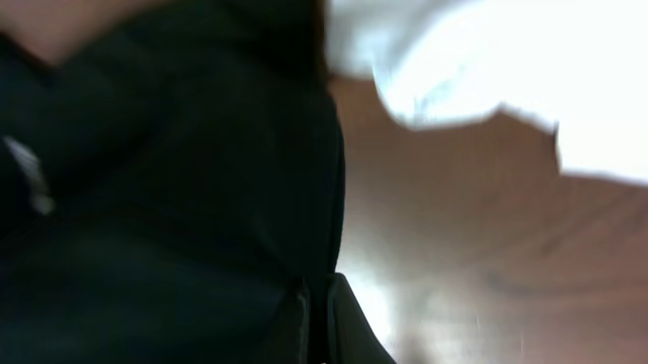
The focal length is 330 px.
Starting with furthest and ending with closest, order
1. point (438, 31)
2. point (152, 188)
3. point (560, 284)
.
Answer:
point (152, 188)
point (560, 284)
point (438, 31)

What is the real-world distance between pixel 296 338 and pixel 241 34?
0.334 metres

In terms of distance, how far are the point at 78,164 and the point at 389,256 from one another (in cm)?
36.9

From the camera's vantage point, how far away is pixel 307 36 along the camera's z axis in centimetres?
31.7

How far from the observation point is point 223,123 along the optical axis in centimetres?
34.4

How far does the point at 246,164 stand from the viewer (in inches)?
13.38

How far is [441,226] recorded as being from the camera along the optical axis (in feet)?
1.042

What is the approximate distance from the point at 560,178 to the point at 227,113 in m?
0.323

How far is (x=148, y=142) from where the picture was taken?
36.5cm

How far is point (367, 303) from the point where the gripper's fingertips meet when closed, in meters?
0.273

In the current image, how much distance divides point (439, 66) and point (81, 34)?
1.278 feet

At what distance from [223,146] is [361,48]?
0.170 meters

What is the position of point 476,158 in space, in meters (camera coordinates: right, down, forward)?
(0.143, -0.021, 0.301)

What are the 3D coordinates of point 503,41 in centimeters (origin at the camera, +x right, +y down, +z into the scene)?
(15.2, -11.6, 27.1)

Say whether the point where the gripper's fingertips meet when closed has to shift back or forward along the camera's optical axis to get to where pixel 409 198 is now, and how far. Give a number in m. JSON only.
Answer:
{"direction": "forward", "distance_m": 0.225}

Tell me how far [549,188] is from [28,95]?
57.1cm

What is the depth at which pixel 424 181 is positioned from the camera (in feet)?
1.031

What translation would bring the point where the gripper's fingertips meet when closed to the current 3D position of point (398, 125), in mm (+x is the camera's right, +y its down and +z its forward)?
(74, -87, 217)

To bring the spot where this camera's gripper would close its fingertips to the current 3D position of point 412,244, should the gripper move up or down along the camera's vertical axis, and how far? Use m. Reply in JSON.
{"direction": "down", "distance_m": 0.029}

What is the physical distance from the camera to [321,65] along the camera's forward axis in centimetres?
31.8

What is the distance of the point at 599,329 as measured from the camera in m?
0.301

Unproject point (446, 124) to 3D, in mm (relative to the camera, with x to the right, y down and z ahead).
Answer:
(115, -51, 302)

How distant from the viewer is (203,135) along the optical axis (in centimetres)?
34.9

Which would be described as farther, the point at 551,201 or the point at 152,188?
the point at 152,188

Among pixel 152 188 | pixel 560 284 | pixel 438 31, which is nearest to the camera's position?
pixel 438 31

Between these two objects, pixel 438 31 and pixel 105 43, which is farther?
pixel 105 43

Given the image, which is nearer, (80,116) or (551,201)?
(551,201)
